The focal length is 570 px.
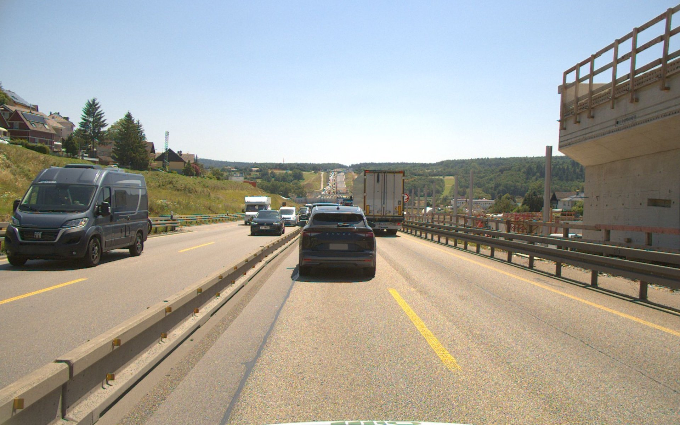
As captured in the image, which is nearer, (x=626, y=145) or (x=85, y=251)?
(x=85, y=251)

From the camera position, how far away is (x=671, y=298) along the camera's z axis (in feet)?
35.5

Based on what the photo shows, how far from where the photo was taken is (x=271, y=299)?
985 centimetres

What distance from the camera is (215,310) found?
26.8ft

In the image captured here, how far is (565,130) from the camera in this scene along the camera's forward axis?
70.5 ft

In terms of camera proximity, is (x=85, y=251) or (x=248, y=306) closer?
(x=248, y=306)

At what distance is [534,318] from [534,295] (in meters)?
2.43

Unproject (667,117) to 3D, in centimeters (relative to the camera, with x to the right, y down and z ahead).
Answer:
(842, -228, 1497)

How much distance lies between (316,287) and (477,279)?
4009 mm

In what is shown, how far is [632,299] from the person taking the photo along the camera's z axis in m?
10.4

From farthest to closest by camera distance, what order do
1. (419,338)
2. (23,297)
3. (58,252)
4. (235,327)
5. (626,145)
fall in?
1. (626,145)
2. (58,252)
3. (23,297)
4. (235,327)
5. (419,338)

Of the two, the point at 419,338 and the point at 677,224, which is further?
the point at 677,224

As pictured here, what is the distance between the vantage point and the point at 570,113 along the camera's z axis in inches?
833

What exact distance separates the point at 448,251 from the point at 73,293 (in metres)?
15.1

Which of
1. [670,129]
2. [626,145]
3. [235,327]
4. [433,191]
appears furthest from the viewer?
[433,191]

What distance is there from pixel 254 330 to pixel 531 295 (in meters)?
5.94

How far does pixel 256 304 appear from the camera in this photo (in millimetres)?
9270

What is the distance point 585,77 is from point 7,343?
18840 millimetres

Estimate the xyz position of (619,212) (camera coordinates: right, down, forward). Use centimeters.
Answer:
(934, 11, 1946)

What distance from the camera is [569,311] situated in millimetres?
9107

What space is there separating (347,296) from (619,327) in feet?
14.6

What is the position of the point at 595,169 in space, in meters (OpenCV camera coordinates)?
(9.34, -1.43, 21.39)

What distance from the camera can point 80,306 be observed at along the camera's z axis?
880 cm
